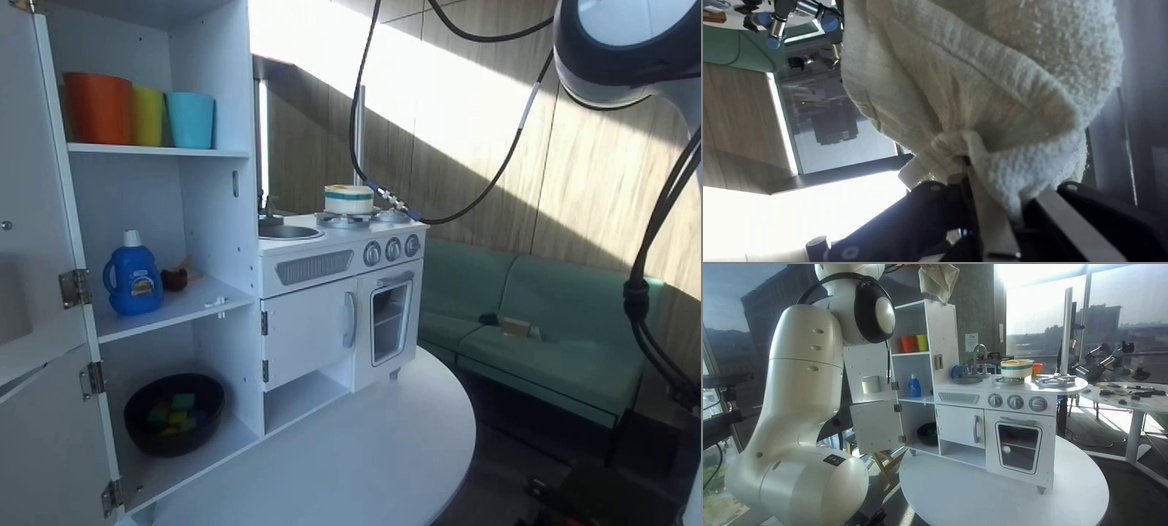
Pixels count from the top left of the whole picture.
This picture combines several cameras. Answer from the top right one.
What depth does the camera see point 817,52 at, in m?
around 2.079 meters
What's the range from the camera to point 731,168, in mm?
around 2547 millimeters
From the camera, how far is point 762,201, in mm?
around 2786 millimeters
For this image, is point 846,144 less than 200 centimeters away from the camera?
no
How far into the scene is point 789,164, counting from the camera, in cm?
around 346.7 centimeters
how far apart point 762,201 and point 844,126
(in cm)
around 132.2 centimeters
